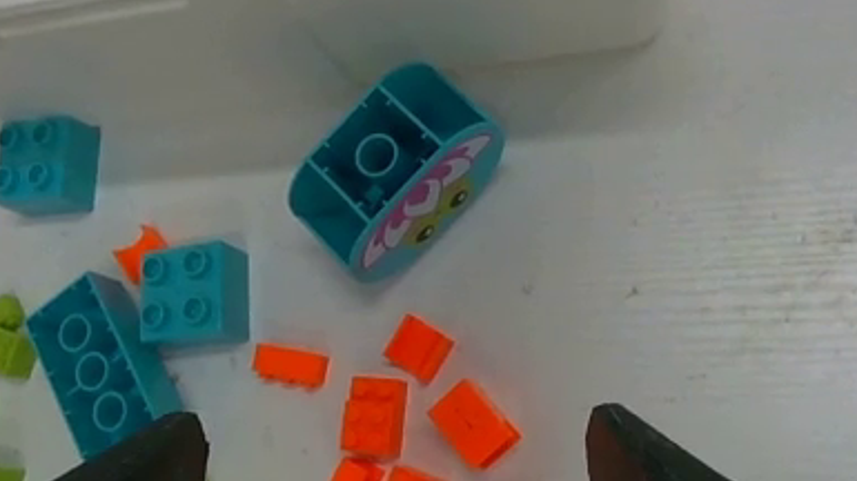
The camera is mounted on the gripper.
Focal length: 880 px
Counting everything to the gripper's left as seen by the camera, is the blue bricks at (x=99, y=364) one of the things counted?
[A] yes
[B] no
A
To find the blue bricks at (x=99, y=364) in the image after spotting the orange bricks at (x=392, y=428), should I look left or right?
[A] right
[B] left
B
